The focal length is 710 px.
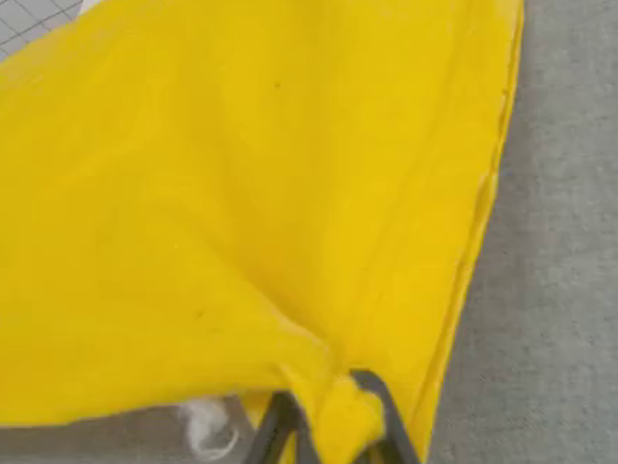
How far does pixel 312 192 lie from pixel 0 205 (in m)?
0.170

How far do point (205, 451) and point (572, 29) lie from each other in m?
0.155

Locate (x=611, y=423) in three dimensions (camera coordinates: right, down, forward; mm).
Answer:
(63, 39, 142)

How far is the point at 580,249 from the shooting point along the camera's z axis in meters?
0.165

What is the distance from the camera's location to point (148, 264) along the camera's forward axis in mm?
210

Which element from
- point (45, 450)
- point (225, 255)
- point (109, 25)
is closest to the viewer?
point (225, 255)

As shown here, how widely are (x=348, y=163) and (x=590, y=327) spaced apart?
0.074 meters

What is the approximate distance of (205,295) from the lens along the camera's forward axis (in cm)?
18.6

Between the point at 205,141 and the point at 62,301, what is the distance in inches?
2.81

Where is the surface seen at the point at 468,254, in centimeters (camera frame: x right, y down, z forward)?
(3.5, 0.5, 15.6)

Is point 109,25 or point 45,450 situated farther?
point 109,25

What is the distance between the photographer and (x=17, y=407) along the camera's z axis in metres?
0.196

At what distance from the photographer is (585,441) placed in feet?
0.467

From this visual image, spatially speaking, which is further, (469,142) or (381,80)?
(381,80)

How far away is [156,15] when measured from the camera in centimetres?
34.6

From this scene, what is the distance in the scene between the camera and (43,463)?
225 millimetres

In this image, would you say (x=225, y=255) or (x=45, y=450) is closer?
(x=225, y=255)

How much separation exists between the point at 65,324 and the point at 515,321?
0.426ft

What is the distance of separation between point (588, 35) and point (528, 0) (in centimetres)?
2.8

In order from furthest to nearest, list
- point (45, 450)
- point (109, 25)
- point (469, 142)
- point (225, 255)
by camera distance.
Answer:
point (109, 25)
point (45, 450)
point (225, 255)
point (469, 142)

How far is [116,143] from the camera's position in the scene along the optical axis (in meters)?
0.278

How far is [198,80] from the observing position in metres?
0.275

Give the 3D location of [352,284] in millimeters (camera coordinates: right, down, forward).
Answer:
(10, 12, 166)
